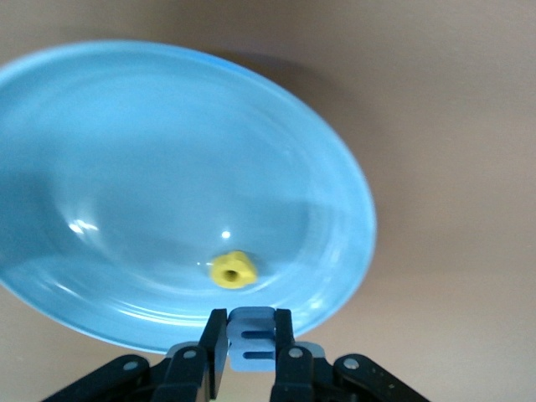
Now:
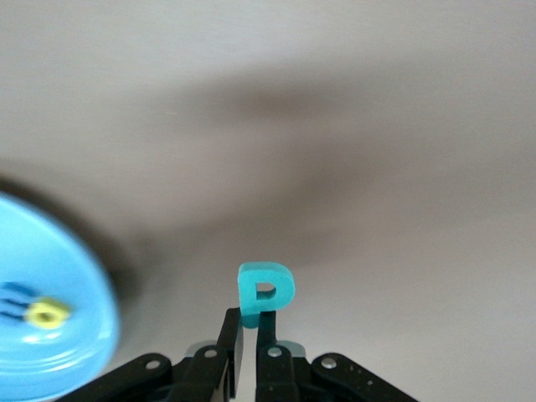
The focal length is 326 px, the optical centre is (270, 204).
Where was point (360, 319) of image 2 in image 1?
[506, 347]
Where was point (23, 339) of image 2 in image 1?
[187, 288]
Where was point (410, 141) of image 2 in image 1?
out of view
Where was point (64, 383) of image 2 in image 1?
hidden
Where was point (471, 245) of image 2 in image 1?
out of view
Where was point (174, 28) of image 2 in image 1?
out of view
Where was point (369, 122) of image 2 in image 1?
out of view
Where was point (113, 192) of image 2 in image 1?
[421, 170]
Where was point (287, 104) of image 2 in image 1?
out of view
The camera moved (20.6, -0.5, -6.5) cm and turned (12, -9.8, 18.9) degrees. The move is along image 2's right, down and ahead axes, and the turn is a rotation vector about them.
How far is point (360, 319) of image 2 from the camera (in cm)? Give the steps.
In image 1: (506, 347)
Lens distortion: small
With the camera's turn undone = (506, 347) rotated by (-12, 9.8, -18.9) degrees = (698, 347)
Disparity in x = 698 - 360 = 338 px
Pixels from centre = 698 - 270 = 428 px
Depth = (focal length * move right - pixels from centre * move ahead) / disparity = (326 * 20.6 - 428 * (-6.5)) / 338 = (6715.6 - (-2782)) / 338 = 9497.6 / 338 = 28.1 cm
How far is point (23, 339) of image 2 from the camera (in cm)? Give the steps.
In image 1: (187, 288)
Lens distortion: small
With the camera's turn undone = (187, 288) rotated by (-12, 9.8, -18.9) degrees = (284, 378)
Disparity in x = 284 - 23 = 261 px
Pixels from centre = 284 - 270 = 14 px
Depth = (focal length * move right - pixels from centre * move ahead) / disparity = (326 * 20.6 - 14 * (-6.5)) / 261 = (6715.6 - (-91)) / 261 = 6806.6 / 261 = 26.1 cm
